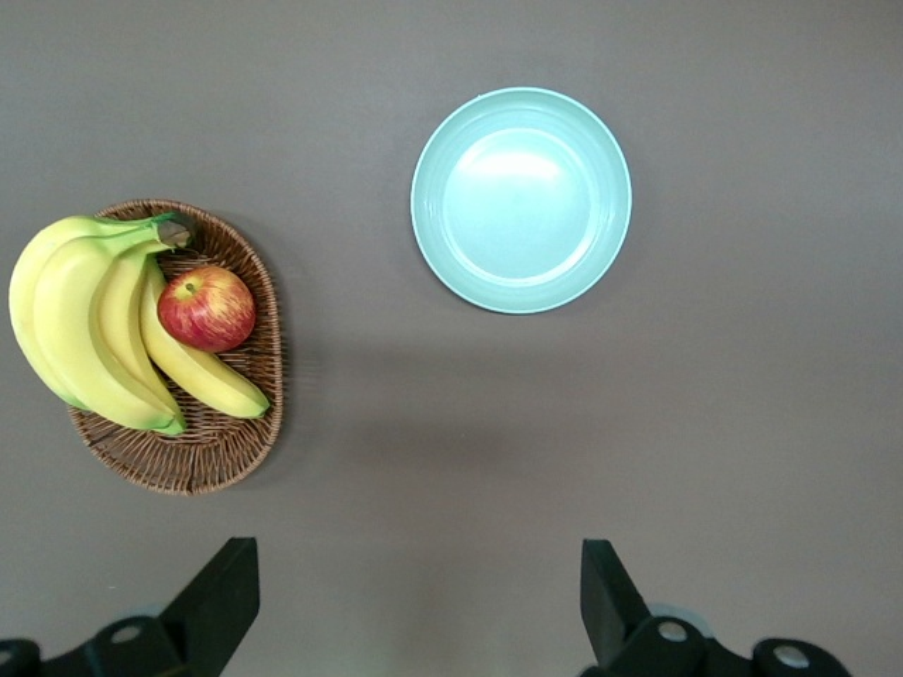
With the plate located at (522, 196) as the reference, the red-yellow apple lies to the left in the picture.
Moving the brown wicker basket located at (220, 447) over to the plate located at (522, 196) requires a horizontal shift in the frame to the right.
In image terms, the vertical direction the red-yellow apple must move to reach the plate located at (522, 196) is up.
